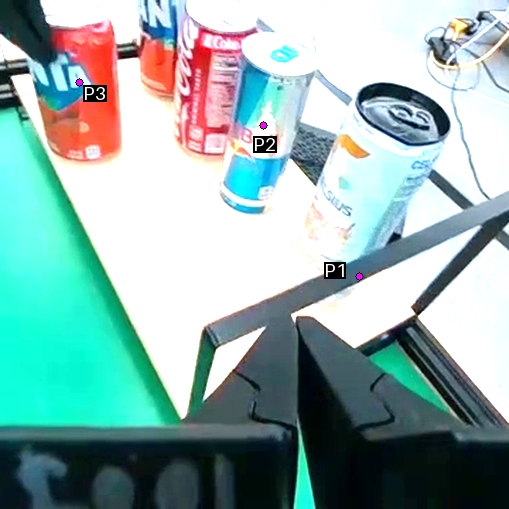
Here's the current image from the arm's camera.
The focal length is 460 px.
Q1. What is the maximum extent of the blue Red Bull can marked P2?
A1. 141 mm.

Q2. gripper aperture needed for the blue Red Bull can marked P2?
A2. 48 mm.

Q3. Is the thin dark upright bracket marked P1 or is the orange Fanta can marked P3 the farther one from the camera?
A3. The orange Fanta can.

